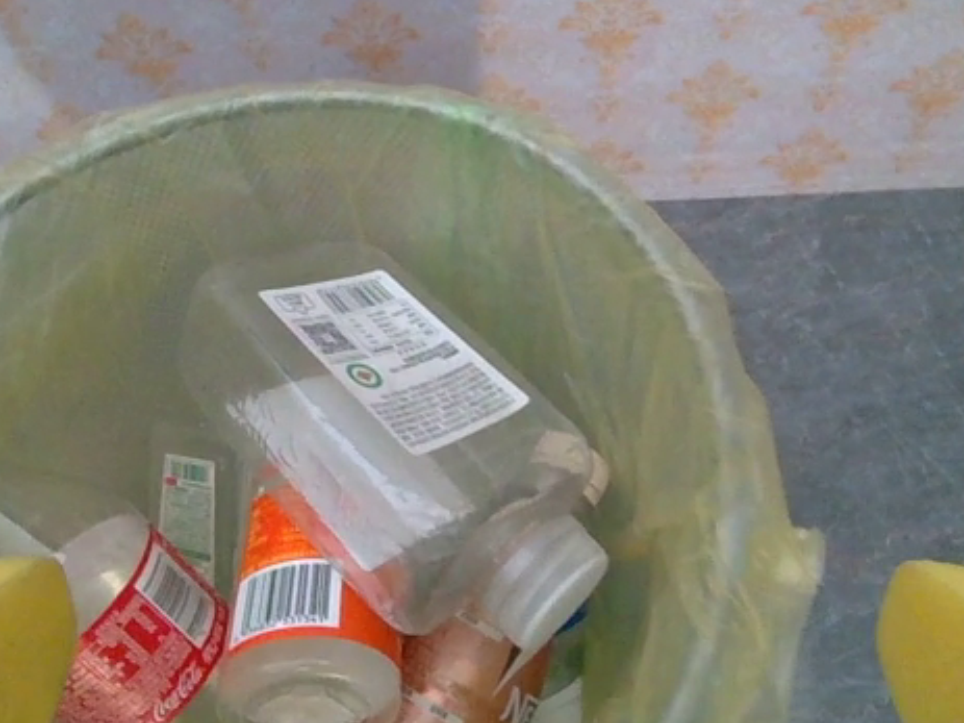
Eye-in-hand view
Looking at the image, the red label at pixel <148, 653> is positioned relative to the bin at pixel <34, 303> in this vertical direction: down.
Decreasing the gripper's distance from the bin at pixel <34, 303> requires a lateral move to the left.
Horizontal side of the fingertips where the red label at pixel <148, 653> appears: left
